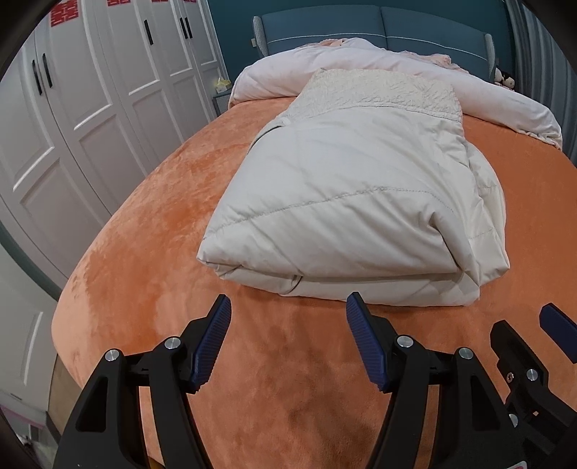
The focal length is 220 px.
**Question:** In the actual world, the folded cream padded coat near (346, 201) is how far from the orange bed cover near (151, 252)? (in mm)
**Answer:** around 282 millimetres

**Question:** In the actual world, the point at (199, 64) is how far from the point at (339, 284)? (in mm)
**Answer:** around 1901 millimetres

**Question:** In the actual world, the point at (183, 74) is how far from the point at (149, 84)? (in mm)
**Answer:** around 336 millimetres

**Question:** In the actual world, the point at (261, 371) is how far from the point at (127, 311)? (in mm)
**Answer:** around 192 millimetres

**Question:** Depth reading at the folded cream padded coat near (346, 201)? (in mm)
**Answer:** around 141 millimetres

